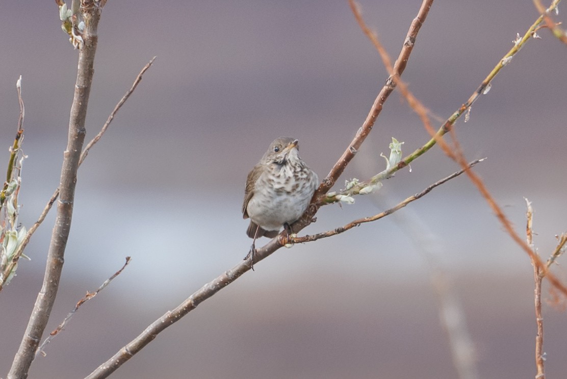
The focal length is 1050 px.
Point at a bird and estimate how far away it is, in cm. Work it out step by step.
Pixel: (277, 190)
Edges: (251, 260), (297, 140)
Size in pixels = √((297 - 251)² + (260 - 140)²) = 129 px
True size ≈ 13.0 cm
Distance = focal length × true size / size in pixels = 1050 × 13.0 / 129 = 105.8 cm
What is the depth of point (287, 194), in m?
1.01
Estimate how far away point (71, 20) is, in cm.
67.0
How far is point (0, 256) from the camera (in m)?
0.71
